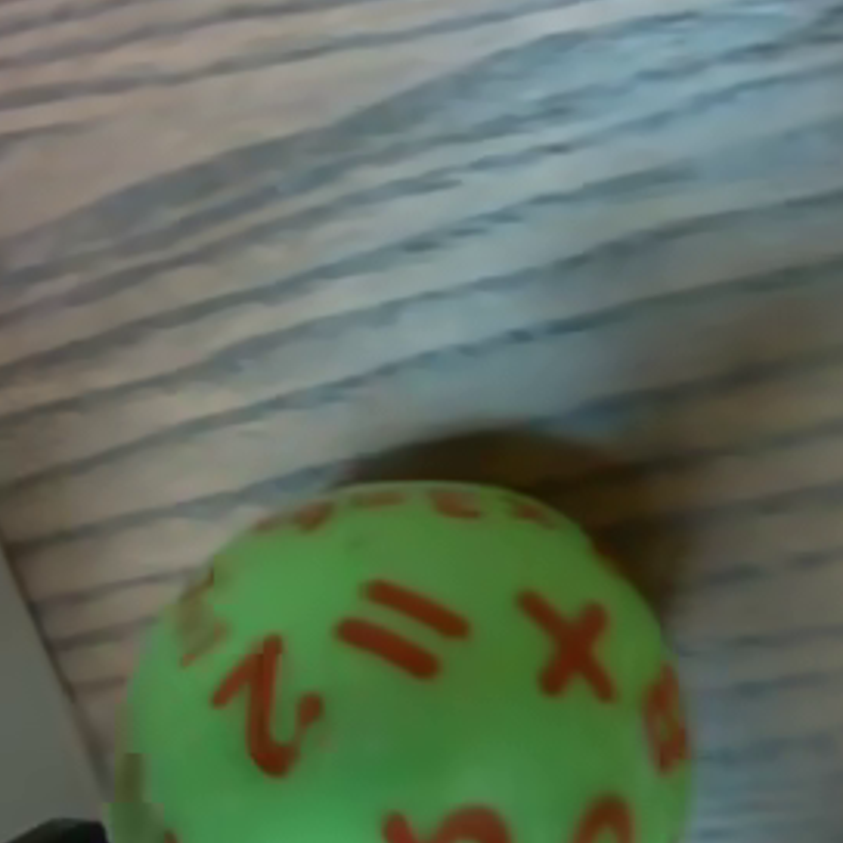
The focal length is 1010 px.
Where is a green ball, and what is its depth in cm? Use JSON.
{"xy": [401, 773], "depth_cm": 8.9}
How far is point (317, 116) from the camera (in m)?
0.14
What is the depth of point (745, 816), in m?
0.15
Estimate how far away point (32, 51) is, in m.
0.14
